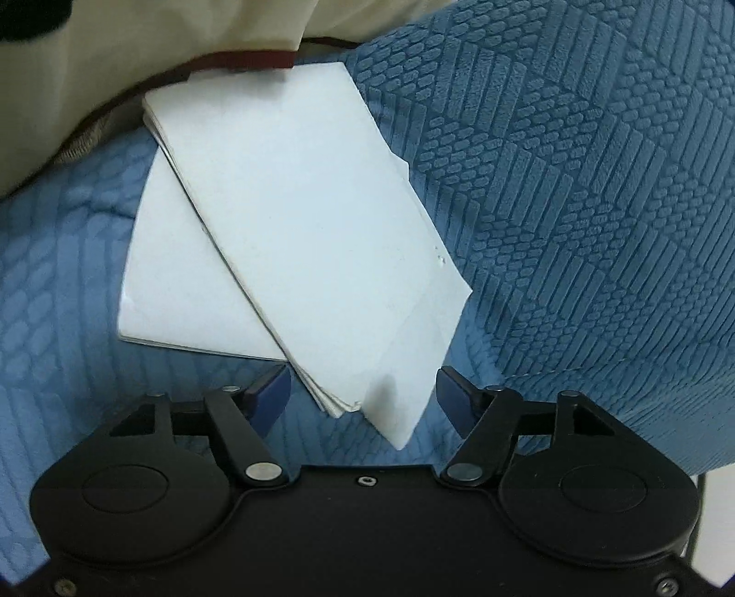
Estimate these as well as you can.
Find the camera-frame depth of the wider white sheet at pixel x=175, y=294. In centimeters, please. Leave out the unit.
13.1
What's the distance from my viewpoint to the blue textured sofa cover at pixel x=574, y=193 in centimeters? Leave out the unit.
23.6
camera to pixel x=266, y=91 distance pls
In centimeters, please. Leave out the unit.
17.7
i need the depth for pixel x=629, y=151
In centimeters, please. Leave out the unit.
19.2
